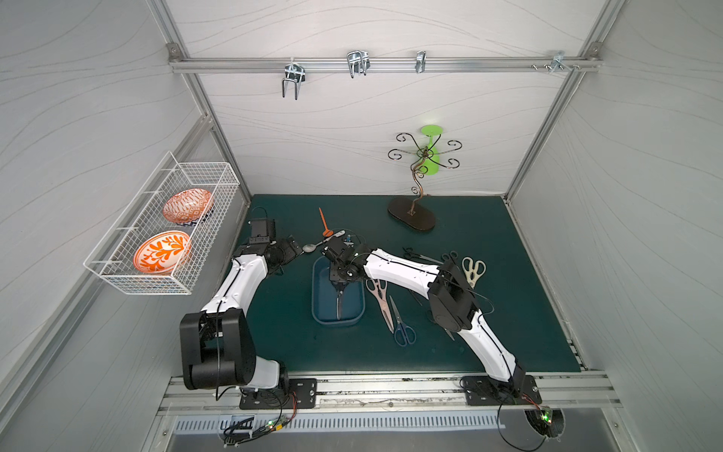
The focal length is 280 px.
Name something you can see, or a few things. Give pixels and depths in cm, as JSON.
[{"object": "blue handled scissors", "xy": [404, 334], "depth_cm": 84.9}, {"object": "white wire basket", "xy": [162, 242], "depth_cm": 64.6}, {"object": "black metal tree stand", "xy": [416, 214], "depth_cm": 115.1}]
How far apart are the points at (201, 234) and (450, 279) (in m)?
0.58
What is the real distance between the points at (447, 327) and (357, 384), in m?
0.35
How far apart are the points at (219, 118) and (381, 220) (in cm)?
70.2
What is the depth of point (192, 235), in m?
0.61
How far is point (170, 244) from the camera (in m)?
0.65
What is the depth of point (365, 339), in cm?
85.1
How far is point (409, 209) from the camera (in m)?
1.16
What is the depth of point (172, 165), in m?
0.76
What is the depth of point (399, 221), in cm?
114.4
